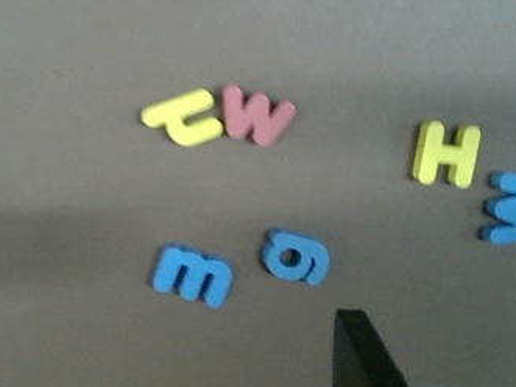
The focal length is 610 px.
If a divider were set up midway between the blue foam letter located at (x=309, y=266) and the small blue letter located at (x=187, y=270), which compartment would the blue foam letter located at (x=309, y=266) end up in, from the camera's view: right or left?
right

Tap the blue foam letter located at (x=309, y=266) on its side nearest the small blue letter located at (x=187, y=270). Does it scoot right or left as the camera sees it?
right

